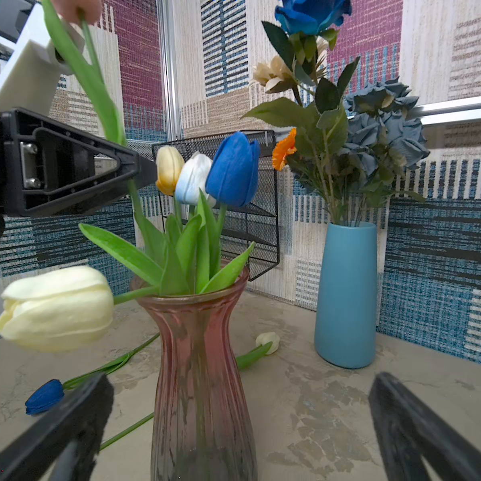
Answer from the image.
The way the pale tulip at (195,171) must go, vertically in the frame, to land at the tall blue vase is down.
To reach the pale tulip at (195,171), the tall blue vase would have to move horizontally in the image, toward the left.
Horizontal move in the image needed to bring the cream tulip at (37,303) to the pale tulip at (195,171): right.
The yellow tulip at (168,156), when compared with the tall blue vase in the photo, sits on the left.
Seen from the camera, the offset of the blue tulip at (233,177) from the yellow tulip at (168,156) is 65 mm right, 37 mm down and 82 mm back.
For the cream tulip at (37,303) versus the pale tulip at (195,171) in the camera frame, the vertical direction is down.
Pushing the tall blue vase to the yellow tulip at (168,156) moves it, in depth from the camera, closer
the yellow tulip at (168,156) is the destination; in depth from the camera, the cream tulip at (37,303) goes farther
